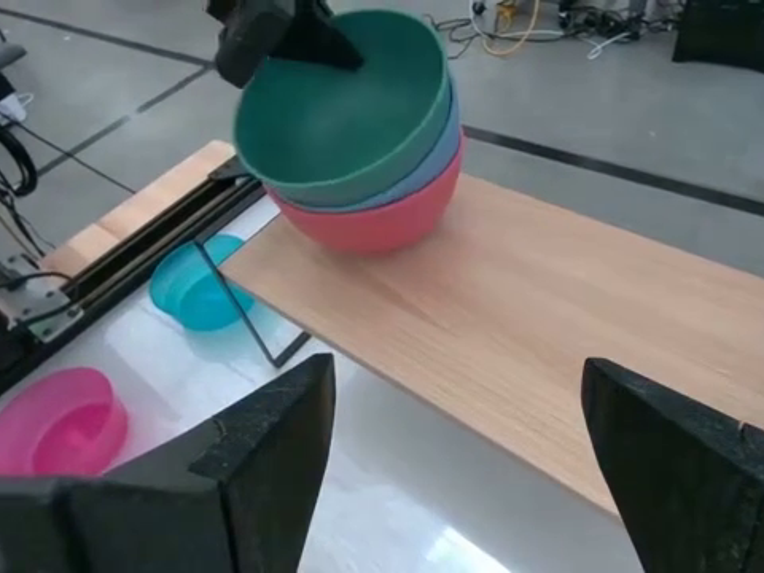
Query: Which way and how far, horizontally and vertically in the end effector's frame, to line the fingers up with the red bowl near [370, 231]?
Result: Left 4.1 cm, down 3.1 cm.
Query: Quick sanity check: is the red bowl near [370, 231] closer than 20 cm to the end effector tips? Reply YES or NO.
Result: NO.
